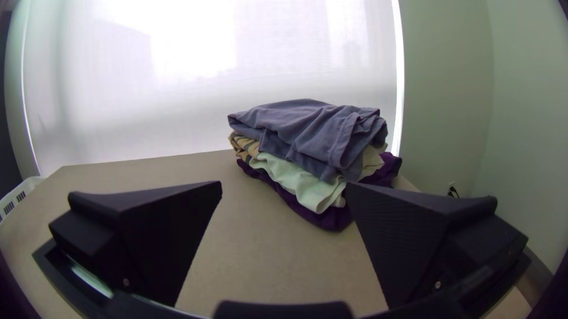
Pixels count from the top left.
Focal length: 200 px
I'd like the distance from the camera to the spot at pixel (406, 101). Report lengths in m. Approx. 0.673 metres.
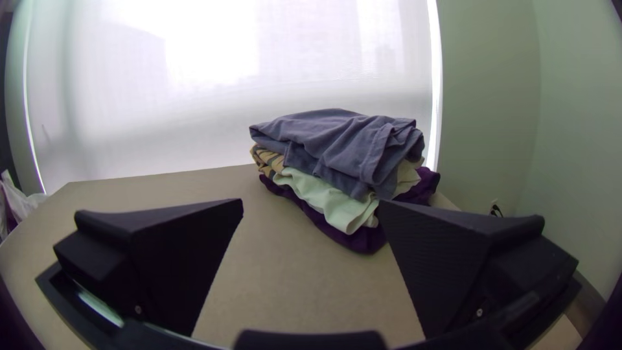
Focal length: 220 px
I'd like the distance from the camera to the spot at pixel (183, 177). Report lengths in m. Approx. 0.502 metres.
